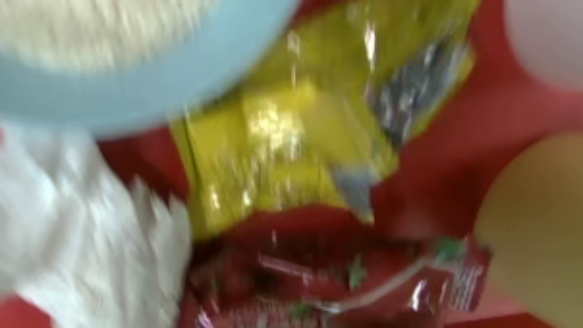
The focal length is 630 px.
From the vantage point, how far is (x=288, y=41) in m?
0.20

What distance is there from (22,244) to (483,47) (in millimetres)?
170

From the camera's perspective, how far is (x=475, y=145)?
0.25 meters

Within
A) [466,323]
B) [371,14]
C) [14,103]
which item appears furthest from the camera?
[466,323]

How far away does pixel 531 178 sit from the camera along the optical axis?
0.797ft

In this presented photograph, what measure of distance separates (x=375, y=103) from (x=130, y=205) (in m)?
0.08

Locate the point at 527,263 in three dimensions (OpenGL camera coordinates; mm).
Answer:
(84, -36, -233)

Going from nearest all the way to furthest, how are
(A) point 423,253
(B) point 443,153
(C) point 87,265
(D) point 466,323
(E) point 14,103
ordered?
(E) point 14,103, (C) point 87,265, (A) point 423,253, (B) point 443,153, (D) point 466,323

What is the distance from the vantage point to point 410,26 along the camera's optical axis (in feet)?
0.65

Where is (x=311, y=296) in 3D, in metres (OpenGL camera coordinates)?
(0.006, -0.046, -0.218)

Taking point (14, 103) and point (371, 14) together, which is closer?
point (14, 103)

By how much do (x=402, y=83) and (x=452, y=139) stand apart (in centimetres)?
5.2

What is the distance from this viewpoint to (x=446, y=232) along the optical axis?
0.26 meters

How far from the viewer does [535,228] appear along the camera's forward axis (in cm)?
23.1

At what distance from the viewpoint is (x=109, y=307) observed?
0.18 meters

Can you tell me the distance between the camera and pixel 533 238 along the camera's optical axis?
0.23 metres

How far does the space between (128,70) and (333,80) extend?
0.06 metres

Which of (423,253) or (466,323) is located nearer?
(423,253)

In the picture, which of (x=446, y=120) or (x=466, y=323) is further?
(x=466, y=323)

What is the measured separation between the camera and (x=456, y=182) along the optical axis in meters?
0.25

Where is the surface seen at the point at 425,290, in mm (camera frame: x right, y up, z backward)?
(45, -43, -219)

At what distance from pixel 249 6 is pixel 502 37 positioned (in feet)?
0.36

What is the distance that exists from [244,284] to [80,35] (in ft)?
0.32
